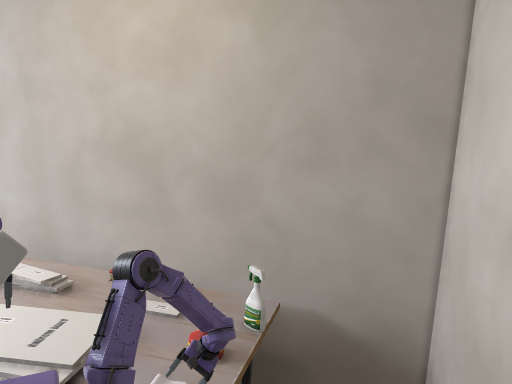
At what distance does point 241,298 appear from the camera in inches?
78.96

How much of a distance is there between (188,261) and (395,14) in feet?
5.495

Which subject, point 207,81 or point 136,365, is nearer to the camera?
point 136,365

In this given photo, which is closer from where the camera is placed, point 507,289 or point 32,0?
point 507,289

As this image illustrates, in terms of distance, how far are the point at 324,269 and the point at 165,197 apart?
3.224 ft

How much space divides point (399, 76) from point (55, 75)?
1976mm

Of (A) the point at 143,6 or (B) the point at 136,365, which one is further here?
(A) the point at 143,6

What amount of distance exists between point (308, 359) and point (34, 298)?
142.6 centimetres

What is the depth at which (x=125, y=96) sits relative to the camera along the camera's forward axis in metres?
2.259

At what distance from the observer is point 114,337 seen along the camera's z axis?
824 mm

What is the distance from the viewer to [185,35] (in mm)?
2118

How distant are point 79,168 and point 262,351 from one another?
5.068ft

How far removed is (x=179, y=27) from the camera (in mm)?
2123

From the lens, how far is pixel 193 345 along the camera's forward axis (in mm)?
1129

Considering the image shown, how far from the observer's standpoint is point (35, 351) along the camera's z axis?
132.3cm

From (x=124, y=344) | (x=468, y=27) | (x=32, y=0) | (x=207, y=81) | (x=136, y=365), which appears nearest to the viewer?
(x=124, y=344)

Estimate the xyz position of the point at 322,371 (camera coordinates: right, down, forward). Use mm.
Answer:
(361, 973, 2117)

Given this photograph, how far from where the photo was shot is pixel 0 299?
5.963 feet

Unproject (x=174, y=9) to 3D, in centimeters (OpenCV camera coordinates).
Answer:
(-44.2, -99.1, 211.9)

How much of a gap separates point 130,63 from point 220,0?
62.2 cm

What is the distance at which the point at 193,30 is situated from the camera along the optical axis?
210.3cm

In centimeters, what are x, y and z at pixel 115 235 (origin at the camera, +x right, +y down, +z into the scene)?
(-85.7, 26.5, 238.2)

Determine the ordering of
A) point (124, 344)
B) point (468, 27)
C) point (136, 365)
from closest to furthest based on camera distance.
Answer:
1. point (124, 344)
2. point (136, 365)
3. point (468, 27)
